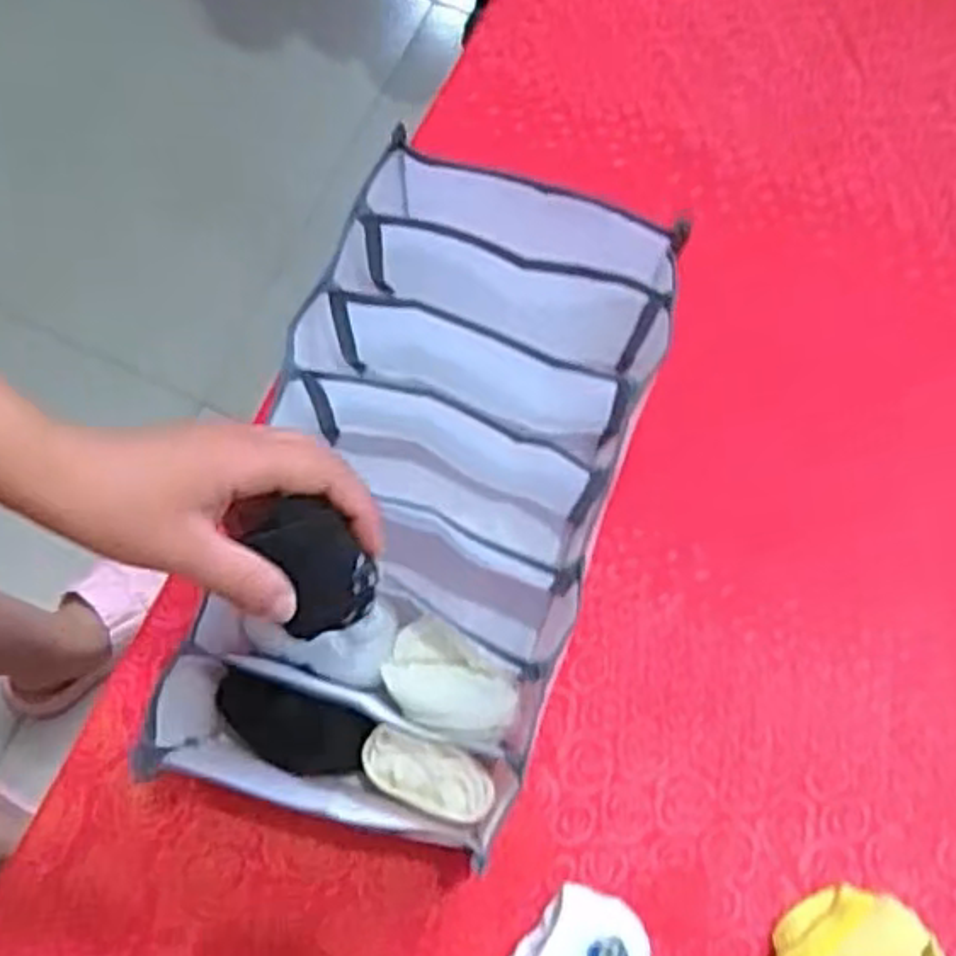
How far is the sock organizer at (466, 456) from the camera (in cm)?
55.7
